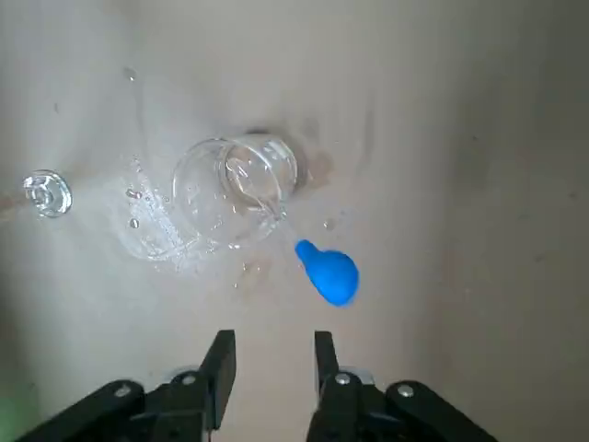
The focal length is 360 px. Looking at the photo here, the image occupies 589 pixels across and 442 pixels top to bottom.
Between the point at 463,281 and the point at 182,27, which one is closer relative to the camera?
the point at 182,27

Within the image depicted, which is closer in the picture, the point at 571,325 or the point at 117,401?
the point at 117,401

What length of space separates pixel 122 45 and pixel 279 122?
0.19 m

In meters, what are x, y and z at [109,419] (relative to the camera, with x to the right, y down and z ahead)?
(-0.049, 0.052, 0.093)

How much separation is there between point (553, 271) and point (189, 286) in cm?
43.2

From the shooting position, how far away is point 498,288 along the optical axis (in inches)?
16.05

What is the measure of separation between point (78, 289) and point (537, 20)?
61.2 centimetres

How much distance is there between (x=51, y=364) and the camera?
1.750 ft

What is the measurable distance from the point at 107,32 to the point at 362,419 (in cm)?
44.4

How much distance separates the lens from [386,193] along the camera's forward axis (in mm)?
392

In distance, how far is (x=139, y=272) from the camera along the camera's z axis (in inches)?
18.29

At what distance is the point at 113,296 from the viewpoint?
482mm

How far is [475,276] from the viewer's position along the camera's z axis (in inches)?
16.03

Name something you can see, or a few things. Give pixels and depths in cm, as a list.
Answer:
- pipette [328,273]: 21.0 cm

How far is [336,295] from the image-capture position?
210 mm

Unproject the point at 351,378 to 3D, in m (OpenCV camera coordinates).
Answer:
(0.016, 0.046, 0.106)

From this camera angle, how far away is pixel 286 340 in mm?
466

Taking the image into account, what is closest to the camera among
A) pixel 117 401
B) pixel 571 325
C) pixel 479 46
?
pixel 117 401
